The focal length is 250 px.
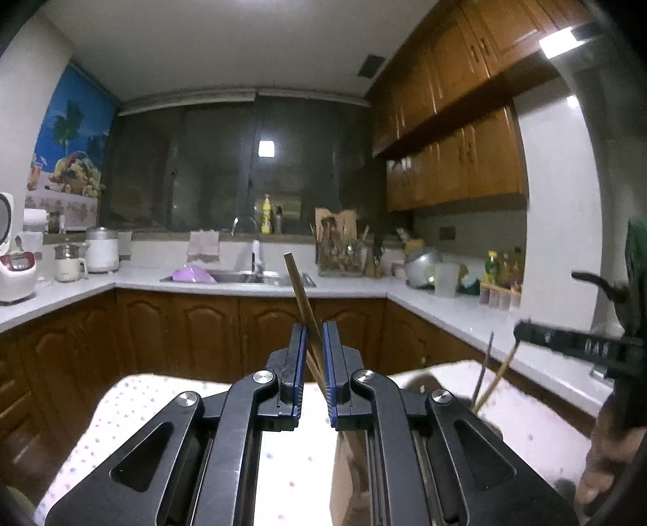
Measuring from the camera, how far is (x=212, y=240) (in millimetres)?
1570

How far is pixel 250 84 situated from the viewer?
157.7cm

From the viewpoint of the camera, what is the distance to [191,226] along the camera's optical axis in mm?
1720

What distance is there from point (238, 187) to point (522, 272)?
1.854 m

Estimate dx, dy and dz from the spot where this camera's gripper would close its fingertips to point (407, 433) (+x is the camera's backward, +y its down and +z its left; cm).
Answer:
(7.9, 0.9, -2.5)

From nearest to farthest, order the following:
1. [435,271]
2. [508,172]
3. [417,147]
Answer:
[508,172]
[435,271]
[417,147]

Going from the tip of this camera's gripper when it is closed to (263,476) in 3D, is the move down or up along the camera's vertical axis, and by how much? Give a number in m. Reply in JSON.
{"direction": "down", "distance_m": 0.227}

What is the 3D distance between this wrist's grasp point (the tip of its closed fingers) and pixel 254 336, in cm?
108.5

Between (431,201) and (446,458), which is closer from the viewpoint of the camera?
(446,458)

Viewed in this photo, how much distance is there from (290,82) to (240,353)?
1931mm

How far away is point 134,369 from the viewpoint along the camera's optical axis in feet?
3.470

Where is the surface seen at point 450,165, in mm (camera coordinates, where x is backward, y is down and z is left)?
(-1040, -506, -698)

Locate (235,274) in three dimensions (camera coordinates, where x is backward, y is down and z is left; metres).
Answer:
(-1.499, 0.049, 0.470)

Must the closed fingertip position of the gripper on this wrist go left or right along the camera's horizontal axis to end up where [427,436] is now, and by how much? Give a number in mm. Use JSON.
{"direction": "right", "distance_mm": 36}

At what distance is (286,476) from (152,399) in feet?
0.898

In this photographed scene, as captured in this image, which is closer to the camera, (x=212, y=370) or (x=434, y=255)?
(x=212, y=370)

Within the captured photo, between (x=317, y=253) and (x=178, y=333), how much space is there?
91.4 centimetres

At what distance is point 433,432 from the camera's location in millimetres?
53

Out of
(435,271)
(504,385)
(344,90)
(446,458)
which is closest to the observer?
(446,458)

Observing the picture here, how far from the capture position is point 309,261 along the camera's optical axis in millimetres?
1676

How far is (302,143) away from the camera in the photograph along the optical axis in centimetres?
179.3

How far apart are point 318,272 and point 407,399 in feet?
5.112

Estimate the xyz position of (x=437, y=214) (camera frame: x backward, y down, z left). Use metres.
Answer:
(-1.591, -0.370, -0.900)

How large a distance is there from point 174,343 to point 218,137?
1537 millimetres

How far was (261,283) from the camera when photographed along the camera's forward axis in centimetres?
135.2

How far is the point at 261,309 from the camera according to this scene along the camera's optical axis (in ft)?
3.713

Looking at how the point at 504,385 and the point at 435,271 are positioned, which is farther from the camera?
the point at 435,271
